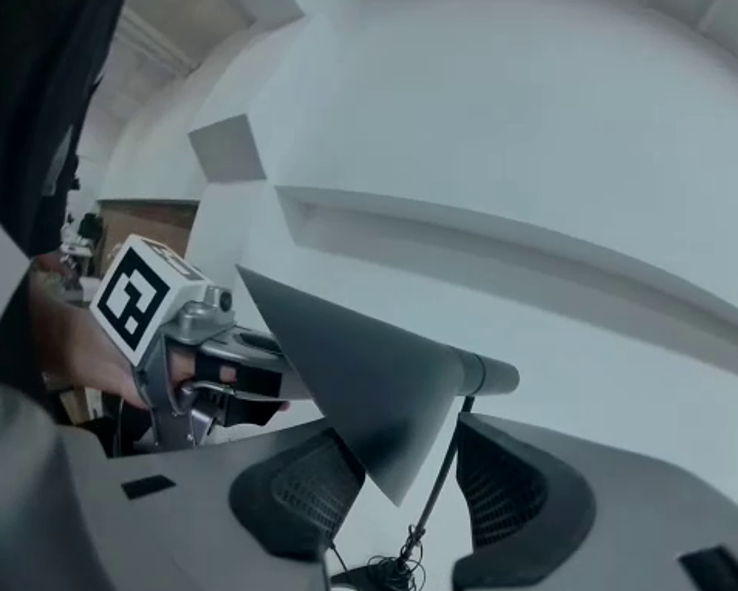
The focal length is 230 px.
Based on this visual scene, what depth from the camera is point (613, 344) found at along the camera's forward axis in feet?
1.334

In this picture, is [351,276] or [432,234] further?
[351,276]

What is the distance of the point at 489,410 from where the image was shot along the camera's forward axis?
1.741 ft

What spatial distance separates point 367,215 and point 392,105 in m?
0.334

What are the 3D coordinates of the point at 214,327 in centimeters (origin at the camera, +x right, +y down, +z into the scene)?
(-12.7, 2.5, 18.1)

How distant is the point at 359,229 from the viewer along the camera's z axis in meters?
0.742

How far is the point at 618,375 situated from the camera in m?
0.390

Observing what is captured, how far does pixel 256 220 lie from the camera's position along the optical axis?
2.278 feet

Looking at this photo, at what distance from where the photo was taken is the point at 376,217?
2.367 ft

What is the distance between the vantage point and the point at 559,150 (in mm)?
374

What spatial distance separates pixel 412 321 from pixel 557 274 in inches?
16.62

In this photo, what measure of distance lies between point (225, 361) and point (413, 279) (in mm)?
561

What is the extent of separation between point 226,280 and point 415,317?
59.1 cm

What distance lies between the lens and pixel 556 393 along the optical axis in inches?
18.20

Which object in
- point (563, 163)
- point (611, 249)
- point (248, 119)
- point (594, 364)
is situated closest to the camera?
point (611, 249)

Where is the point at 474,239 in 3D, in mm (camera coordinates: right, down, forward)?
(286, -159, 592)

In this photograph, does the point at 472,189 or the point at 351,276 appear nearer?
the point at 472,189
